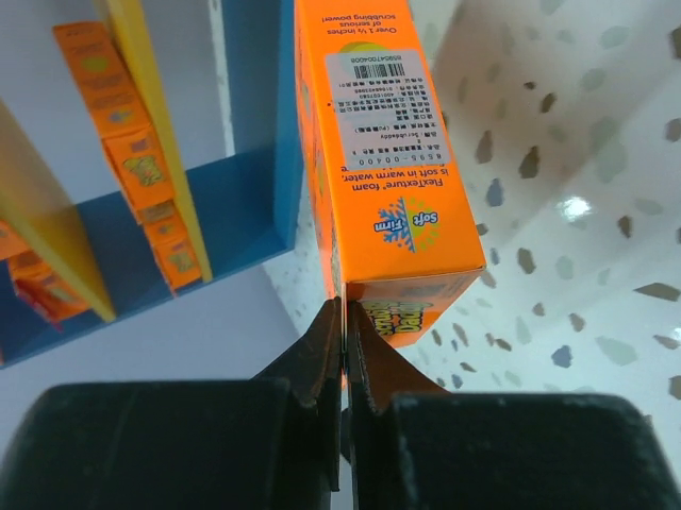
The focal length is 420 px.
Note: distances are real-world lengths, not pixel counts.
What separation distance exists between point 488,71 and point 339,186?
0.131 metres

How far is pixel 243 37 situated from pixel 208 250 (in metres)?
0.297

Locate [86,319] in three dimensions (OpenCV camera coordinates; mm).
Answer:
(-339, 75, 536)

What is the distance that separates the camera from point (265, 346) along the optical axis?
886mm

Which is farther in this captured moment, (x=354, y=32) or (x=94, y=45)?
(x=94, y=45)

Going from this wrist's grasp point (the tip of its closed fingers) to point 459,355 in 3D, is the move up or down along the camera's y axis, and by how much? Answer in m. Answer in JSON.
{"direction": "down", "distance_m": 0.059}

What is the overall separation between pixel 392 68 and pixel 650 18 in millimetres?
91

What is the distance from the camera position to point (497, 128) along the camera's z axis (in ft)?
0.714

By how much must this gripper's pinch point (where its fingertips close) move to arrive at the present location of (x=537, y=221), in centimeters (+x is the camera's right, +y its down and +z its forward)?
(10.0, -3.9, 6.9)

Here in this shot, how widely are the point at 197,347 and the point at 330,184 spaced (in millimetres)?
821

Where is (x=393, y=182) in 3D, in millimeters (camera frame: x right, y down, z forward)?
(13, -24, 126)

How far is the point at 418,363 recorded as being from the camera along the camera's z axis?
41.7cm

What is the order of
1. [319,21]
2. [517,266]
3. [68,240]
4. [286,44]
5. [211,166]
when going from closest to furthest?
[319,21] < [517,266] < [286,44] < [68,240] < [211,166]

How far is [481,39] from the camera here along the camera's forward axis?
204 millimetres

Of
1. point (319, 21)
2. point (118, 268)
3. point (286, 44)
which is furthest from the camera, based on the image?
point (118, 268)

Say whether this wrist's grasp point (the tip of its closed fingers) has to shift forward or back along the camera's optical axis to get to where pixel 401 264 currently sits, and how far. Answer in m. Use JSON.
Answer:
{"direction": "back", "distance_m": 0.032}

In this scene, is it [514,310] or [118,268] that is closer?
[514,310]

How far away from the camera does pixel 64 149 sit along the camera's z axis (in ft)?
2.261

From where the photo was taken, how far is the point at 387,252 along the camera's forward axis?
0.119m

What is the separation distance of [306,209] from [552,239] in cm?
35.6

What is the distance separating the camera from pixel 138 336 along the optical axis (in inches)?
33.47

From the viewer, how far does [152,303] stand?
0.569m

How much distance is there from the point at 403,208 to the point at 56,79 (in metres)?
0.688

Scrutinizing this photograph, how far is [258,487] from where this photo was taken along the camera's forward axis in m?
0.030

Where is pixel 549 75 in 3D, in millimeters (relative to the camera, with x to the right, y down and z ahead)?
(88, -81, 181)

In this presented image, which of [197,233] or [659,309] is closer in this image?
[659,309]

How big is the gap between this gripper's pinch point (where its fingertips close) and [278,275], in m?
0.709
